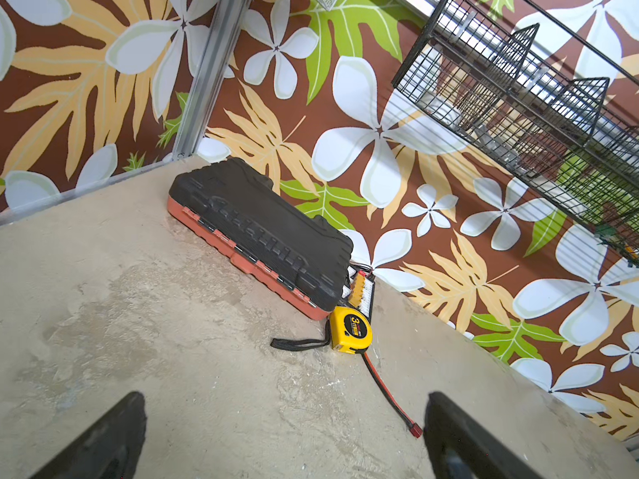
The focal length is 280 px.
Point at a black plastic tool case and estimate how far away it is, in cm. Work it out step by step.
Pixel: (226, 191)
Endpoints: (193, 170), (343, 282)
Size in the image = √((343 - 193)² + (282 - 170)²) = 187 px
Physical size ≈ 25.6 cm
Depth = focal length · physical size / size in the image = 280 · 25.6 / 187 = 38.3 cm
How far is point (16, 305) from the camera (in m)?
0.22
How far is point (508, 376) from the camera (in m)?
0.58
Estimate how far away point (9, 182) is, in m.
0.31
